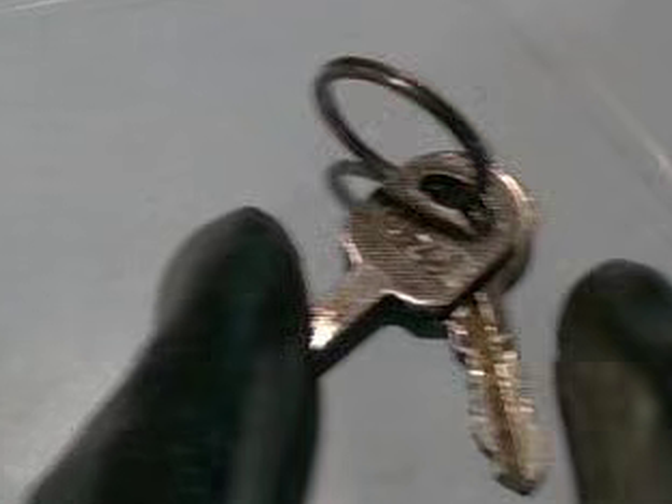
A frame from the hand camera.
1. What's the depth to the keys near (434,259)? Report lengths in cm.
11.8
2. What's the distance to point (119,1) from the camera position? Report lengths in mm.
134
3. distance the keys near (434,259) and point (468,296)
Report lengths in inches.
0.3
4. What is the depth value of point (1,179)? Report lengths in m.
0.115
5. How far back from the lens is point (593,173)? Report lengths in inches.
4.8
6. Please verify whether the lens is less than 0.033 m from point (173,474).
no
